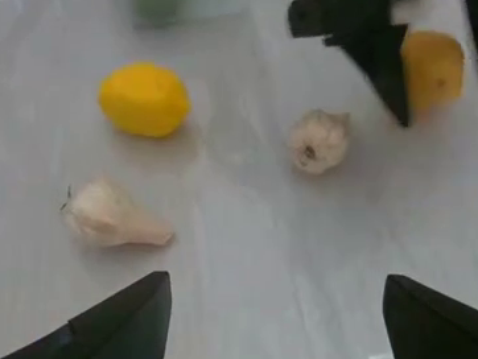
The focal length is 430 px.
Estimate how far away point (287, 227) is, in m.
0.28
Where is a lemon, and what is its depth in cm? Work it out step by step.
Location: (143, 99)
Edges: (109, 119), (181, 83)
Apparent size = sqrt((181 - 109)^2 + (119 - 83)^2) = 80 px
Real size ≈ 5.8 cm
Depth = focal length * real size / apparent size = 430 * 5.8 / 80 = 31.2 cm
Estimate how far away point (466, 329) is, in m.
0.08
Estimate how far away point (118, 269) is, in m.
0.27
